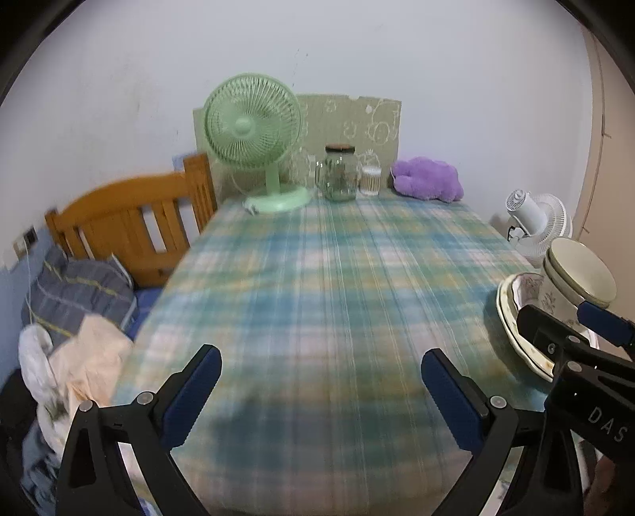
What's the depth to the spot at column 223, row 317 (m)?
0.296 m

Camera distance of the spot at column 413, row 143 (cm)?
60.4 cm

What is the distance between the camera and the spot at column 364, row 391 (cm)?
21.9 cm

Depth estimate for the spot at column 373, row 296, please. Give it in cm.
32.4 cm

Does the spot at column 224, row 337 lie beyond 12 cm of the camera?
yes

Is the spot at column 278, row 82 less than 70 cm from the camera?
yes

